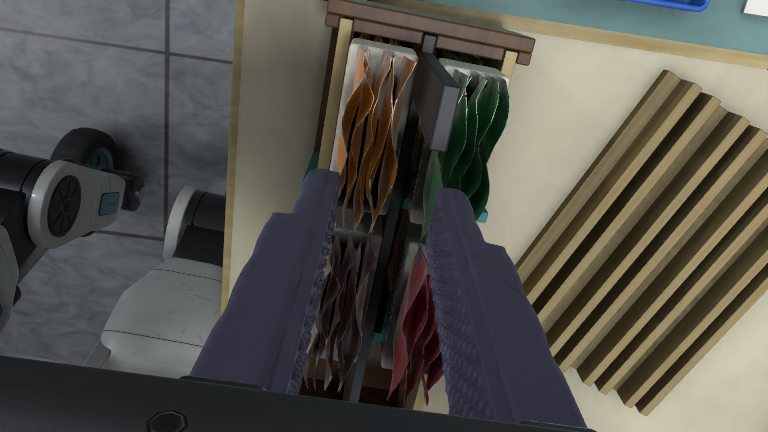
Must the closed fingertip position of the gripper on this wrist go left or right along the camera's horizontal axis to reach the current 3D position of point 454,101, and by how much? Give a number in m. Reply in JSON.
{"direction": "right", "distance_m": 0.023}

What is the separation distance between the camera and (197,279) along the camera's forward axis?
663 mm

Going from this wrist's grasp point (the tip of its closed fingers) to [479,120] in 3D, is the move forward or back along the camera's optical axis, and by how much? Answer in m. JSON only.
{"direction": "forward", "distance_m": 0.032}

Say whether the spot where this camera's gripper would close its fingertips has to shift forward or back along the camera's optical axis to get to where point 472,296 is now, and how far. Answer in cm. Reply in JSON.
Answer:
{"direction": "back", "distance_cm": 7.4}

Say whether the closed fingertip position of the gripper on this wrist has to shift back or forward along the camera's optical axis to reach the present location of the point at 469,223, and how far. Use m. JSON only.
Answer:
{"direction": "back", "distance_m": 0.033}

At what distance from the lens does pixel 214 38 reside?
1.108 meters

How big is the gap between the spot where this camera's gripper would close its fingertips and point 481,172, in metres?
0.051

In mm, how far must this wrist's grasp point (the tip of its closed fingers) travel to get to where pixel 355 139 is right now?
44

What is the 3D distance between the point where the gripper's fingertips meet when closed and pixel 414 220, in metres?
0.062

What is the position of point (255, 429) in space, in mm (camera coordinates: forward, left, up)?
(70, 16, -26)

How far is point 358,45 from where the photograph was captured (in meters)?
0.240

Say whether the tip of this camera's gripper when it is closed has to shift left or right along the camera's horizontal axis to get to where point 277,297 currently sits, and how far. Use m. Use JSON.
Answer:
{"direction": "left", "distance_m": 0.022}

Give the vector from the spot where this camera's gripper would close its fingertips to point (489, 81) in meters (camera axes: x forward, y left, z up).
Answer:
(0.036, -0.045, 0.055)

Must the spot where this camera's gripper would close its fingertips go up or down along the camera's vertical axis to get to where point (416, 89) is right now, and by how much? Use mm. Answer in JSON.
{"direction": "up", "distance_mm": 56}

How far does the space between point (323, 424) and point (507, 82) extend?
201 mm

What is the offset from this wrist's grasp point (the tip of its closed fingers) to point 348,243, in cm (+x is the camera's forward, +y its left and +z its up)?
(6.2, 1.7, -1.5)

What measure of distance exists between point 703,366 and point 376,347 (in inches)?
9.77

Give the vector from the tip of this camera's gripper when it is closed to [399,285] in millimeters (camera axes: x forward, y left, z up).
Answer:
(74, -8, -36)

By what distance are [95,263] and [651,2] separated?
1.266 meters

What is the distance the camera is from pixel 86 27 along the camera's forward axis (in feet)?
3.602
